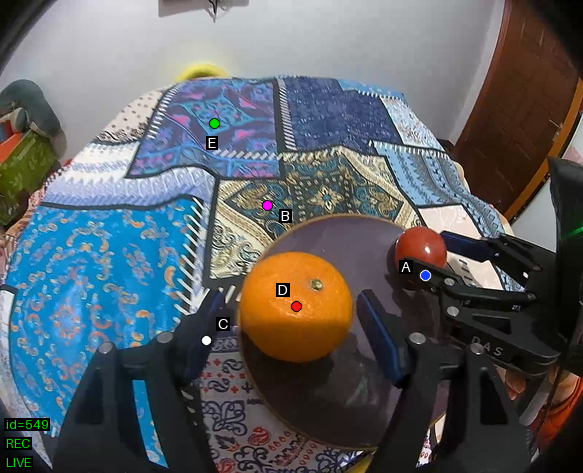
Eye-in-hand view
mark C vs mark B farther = mark B
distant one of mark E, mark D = mark E
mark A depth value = 13.8 centimetres
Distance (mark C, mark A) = 14.3 centimetres
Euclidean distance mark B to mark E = 16.5 centimetres
